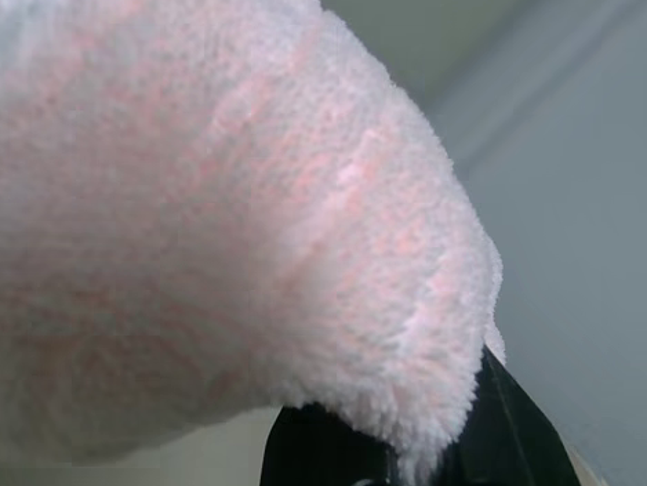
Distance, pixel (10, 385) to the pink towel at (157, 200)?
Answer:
27 mm.
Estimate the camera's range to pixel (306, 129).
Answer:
61 mm.
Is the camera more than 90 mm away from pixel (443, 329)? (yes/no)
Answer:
No.
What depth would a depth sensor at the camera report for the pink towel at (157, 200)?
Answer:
58 mm.
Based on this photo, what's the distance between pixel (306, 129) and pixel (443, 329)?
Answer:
27 mm.
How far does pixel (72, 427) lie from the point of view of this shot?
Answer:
62 mm.
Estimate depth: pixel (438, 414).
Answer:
59 mm.
